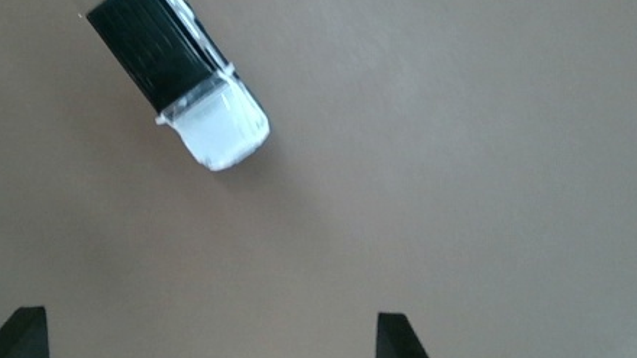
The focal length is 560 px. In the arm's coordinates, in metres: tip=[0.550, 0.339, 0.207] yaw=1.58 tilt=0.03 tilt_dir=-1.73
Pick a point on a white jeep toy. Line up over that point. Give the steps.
White jeep toy: at (181, 67)
Where the gripper would land: (245, 176)
Offset right in the image ≈ -0.033 m
Offset up in the image ≈ 0.073 m
Image right, in the arm's axes = (cos(yaw), sin(yaw)) = (cos(1.58), sin(1.58)) = (-0.009, 1.000)
Image up, in the arm's axes = (-sin(yaw), cos(yaw)) = (-1.000, -0.009)
Move = offset right × image right + offset up × image up = -0.033 × (-0.009, 1.000) + 0.073 × (-1.000, -0.009) = (-0.073, -0.034) m
New position = tip + move = (0.550, 0.339) + (-0.073, -0.034) = (0.477, 0.305) m
Distance to move = √((-0.073)² + (-0.034)²) = 0.081 m
Lined up before moving (within 0.02 m)? 0.081 ≥ 0.02, so no
